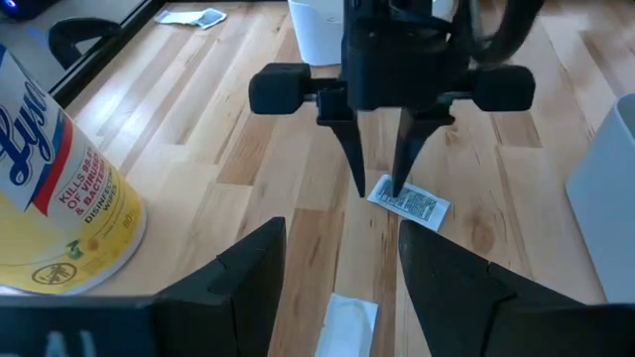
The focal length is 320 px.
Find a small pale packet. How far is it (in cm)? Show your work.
Location: (346, 322)
Edges: (324, 324), (372, 335)
Apparent size = √((372 - 324)² + (335 - 324)²) = 49 px
Actual size ≈ 3.3 cm
Depth = focal length × actual size / apparent size = 320 × 3.3 / 49 = 21.6 cm
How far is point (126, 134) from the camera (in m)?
0.361
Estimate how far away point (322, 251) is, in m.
0.255
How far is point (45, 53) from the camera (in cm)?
45.1
